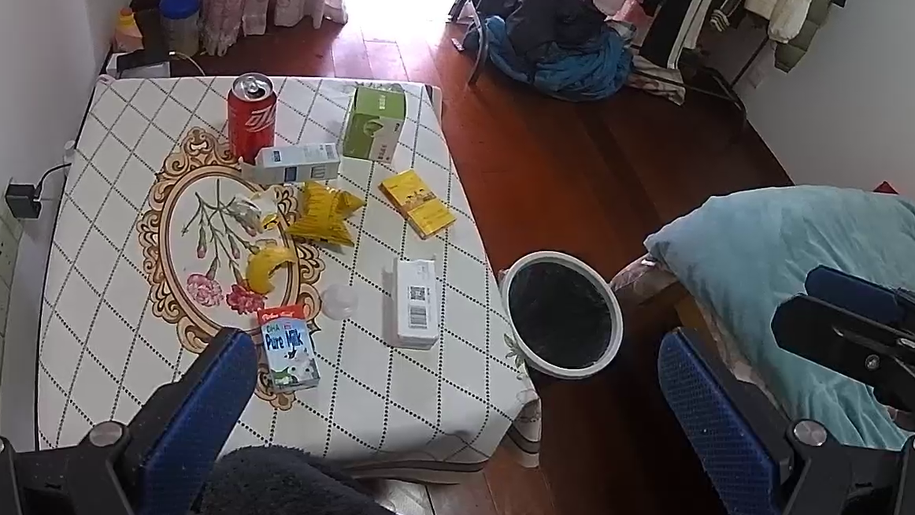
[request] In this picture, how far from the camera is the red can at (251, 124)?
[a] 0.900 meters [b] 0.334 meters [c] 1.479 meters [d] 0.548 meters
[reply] d
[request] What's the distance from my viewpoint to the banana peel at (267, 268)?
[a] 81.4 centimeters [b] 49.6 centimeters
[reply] b
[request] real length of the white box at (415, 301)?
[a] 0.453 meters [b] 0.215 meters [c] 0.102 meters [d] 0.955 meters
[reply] c
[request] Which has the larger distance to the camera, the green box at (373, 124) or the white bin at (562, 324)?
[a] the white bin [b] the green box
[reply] a
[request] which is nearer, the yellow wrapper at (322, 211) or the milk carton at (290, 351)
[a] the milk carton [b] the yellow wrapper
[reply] a
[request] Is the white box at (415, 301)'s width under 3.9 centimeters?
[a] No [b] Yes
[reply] a
